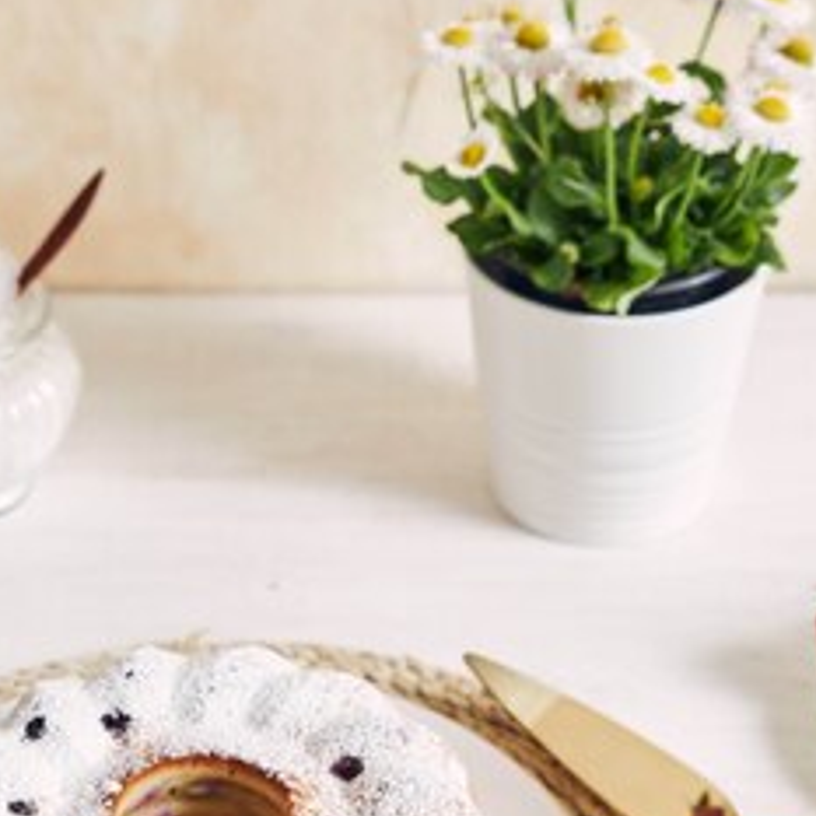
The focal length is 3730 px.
Prompt: Could you estimate how far the white flower pot at <607, 408> is from the camera?
Response: I'd say 1.52 m.

Prompt: Could you estimate how far point <681, 565> is from the camera?
Response: I'd say 1.55 m.

Prompt: Could you estimate how far point <803, 411> is from the camera?
Response: I'd say 1.64 m.

Prompt: Could you estimate how far point <229, 131> is from the camera?
Response: I'd say 1.70 m.

Prompt: Could you estimate how far point <660, 383> is from the camera?
Response: I'd say 1.51 m.

